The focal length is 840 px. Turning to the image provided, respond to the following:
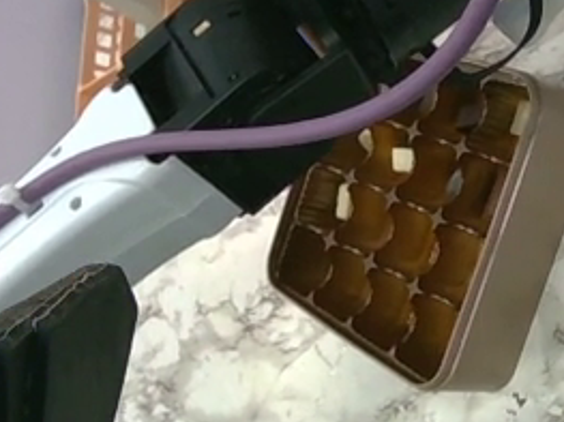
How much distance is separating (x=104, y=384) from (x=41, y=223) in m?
0.211

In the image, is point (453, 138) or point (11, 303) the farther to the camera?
point (453, 138)

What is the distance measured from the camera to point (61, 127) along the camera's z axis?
3.537 ft

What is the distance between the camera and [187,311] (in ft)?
2.568

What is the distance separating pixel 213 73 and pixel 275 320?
1.242 feet

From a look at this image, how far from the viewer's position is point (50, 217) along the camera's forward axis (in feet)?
1.118

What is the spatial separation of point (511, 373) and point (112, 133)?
274 mm

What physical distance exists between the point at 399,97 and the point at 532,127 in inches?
7.77

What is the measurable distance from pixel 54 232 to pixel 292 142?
0.107 m

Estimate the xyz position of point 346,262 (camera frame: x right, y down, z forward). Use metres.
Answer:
(0.043, 0.033, 0.548)

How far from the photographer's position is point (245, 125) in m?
0.314

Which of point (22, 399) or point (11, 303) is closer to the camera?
point (22, 399)

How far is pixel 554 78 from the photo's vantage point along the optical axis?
1.599 feet

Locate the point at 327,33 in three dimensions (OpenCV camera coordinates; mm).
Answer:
(17, -67, 314)

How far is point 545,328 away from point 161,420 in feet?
1.401

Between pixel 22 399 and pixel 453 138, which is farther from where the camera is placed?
pixel 453 138

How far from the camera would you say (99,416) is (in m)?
0.139

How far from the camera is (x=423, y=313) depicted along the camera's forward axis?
19.20 inches

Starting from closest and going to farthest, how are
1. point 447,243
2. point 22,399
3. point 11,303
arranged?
point 22,399 < point 11,303 < point 447,243

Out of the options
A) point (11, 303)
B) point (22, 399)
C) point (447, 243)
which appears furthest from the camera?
point (447, 243)

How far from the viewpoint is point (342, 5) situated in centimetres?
31.9

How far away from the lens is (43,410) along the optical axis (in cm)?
11.8

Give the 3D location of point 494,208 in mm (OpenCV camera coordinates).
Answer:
(116, -1, 449)
